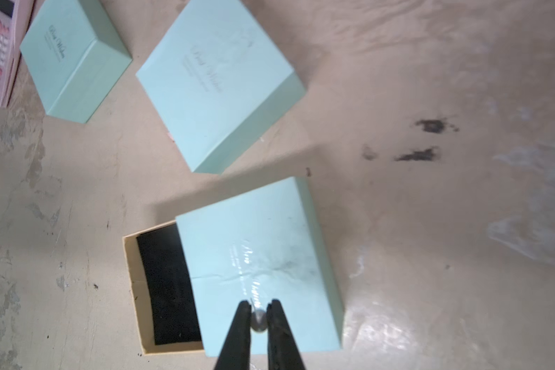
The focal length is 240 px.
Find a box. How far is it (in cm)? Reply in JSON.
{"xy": [74, 51], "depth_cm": 22.1}
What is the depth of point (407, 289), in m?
0.149
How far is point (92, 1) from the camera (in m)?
0.245
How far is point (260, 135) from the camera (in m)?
0.186
